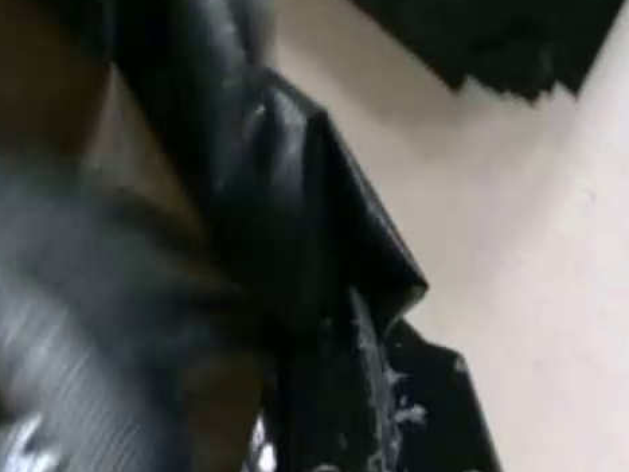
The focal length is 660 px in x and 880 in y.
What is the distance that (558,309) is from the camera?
385mm

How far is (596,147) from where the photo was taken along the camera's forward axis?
0.345m

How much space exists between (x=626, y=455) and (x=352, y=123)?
230 millimetres

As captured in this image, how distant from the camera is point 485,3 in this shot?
0.288 metres

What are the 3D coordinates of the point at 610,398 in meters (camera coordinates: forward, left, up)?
(0.389, -0.179, -0.074)

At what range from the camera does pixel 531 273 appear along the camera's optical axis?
38.5cm

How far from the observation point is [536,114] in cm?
35.5

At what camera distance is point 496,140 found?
370 millimetres

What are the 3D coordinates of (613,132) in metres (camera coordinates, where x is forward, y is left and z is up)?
(0.338, -0.154, 0.039)

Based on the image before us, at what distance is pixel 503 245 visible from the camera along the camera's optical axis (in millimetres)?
387

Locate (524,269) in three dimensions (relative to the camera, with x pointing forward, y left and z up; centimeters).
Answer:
(38.6, -12.4, -1.6)

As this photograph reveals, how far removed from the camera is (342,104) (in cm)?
40.6

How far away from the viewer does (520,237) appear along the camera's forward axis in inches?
14.98
